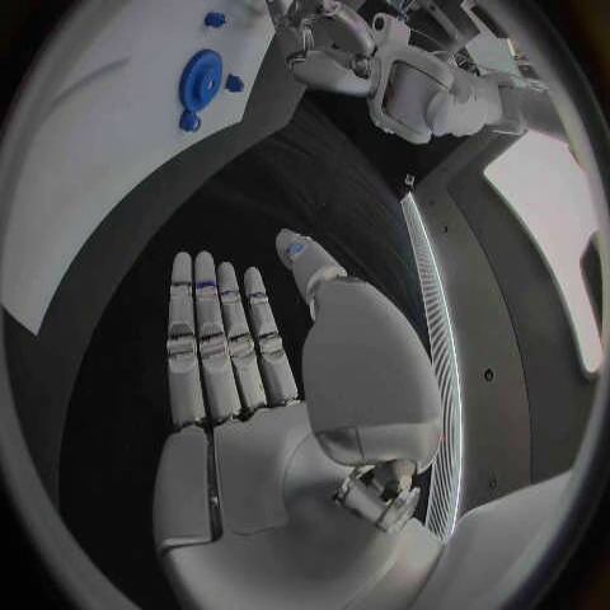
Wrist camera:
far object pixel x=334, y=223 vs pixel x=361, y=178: pixel x=361, y=178
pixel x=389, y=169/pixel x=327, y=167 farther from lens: pixel x=389, y=169
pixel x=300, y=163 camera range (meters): 1.07
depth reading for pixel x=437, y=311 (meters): 1.33
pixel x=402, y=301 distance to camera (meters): 1.18
